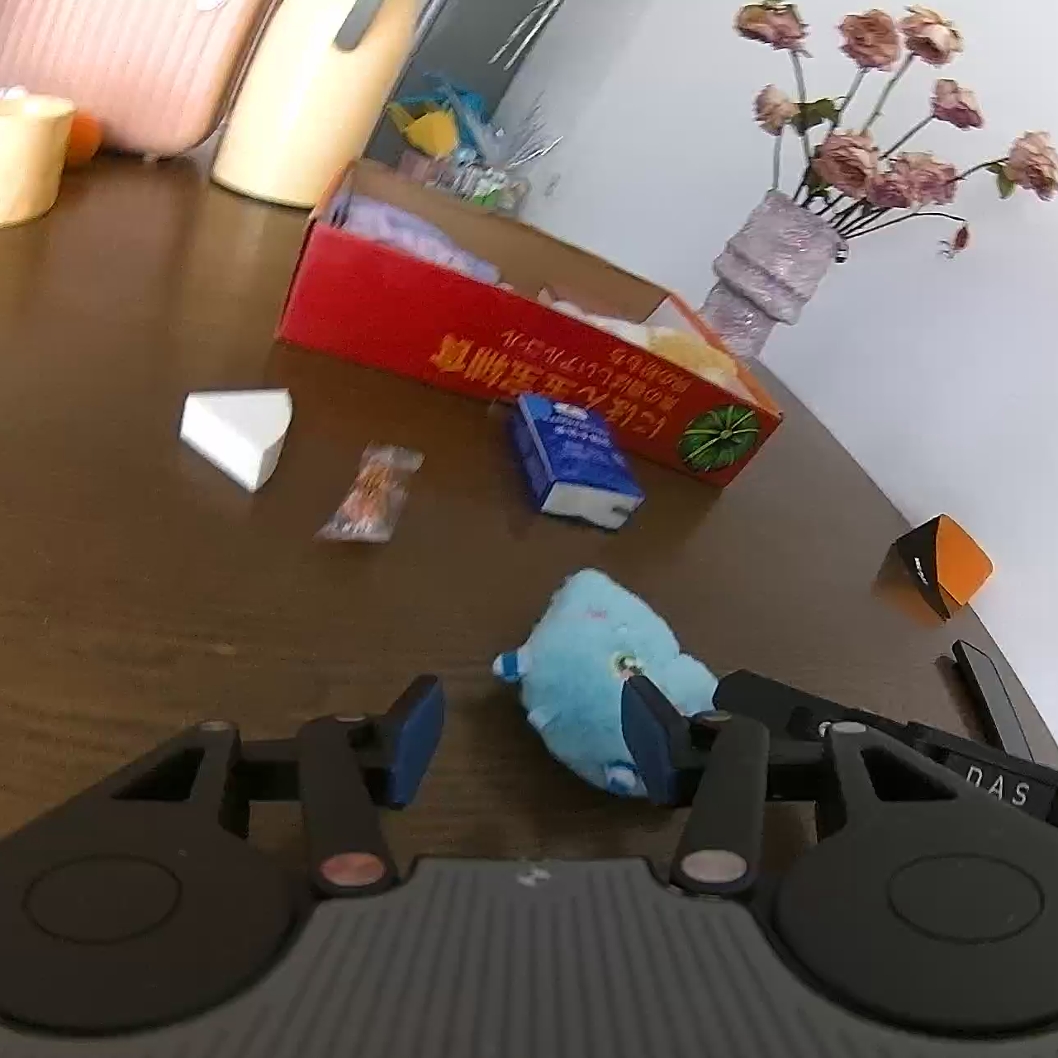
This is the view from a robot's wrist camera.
If the light blue plush toy and the snack wrapper exchange spots in this image, where does the snack wrapper sit relative to the light blue plush toy, right or left?

right

Looking from the camera, on which side of the white wedge sponge would you fail to find the blue tissue pack, left or right?

left

Pushing the white wedge sponge from its left side in the image, would it travel toward the middle or the edge of the photo?

the middle

If the photo is rotated 90 degrees clockwise, which ends up farther left: the light blue plush toy or the snack wrapper?

the light blue plush toy

With one ping from a sonar on the camera, would it pick up the echo off the white wedge sponge before the one off the yellow thermos?

yes

If this photo were turned upside down, which would then appear lower in it: the yellow thermos or the white wedge sponge?

the yellow thermos

